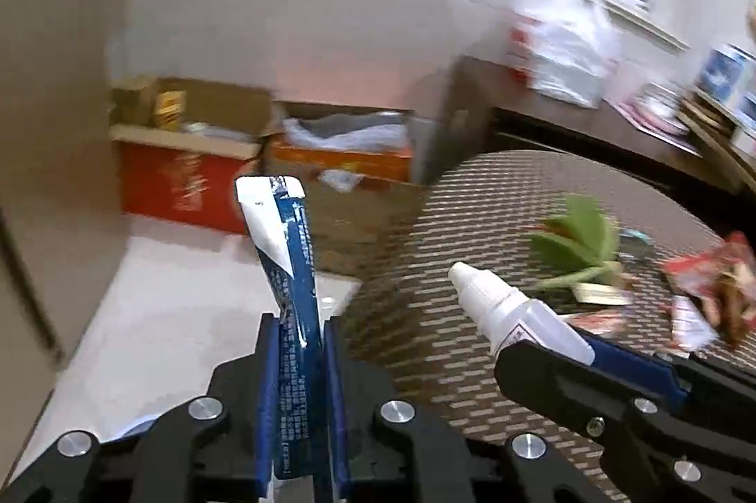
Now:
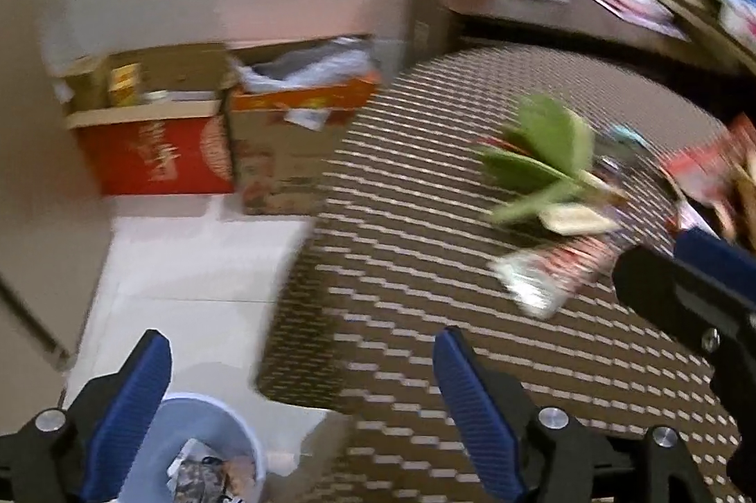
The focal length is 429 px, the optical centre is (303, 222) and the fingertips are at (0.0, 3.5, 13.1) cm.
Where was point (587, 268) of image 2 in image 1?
[605, 334]
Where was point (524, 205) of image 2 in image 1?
[560, 280]
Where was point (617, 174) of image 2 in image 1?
[627, 265]
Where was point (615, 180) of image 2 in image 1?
[627, 270]
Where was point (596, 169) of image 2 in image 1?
[616, 260]
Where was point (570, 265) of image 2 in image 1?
[592, 331]
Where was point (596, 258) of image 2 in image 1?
[609, 329]
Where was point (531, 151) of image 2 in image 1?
[574, 239]
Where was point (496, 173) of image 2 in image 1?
[542, 251]
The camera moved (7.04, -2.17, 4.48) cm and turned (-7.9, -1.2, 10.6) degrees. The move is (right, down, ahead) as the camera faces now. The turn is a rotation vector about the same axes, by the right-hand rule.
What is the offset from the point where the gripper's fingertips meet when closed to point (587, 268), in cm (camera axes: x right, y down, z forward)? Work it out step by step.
In image 1: (605, 334)
Lens distortion: too large to triangulate
Depth by eye ≈ 20.3 cm
Right of the camera ≈ 16.2 cm
Down from the camera ≈ 2.6 cm
From the fingertips = (right, down, depth) - fingertips = (16.2, 2.6, 20.3) - (0.0, 3.5, 13.1) = (16.2, -0.9, 7.2) cm
Between the fingers? no
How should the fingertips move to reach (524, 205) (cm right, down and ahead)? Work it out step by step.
In image 1: (560, 280)
Lens distortion: too large to triangulate
Depth by eye ≈ 22.8 cm
Right of the camera ≈ 13.0 cm
Down from the camera ≈ -1.0 cm
From the fingertips = (right, down, depth) - fingertips = (13.0, -1.0, 22.8) - (0.0, 3.5, 13.1) = (13.0, -4.5, 9.7) cm
Between the fingers? no
